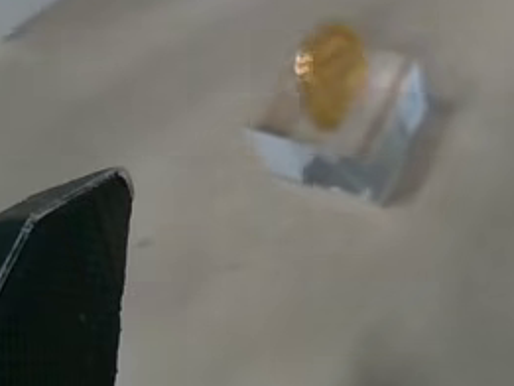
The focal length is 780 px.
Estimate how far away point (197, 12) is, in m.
0.23
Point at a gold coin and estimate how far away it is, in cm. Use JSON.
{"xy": [333, 65], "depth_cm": 16.8}
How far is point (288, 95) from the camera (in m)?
0.18
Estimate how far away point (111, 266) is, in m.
0.09
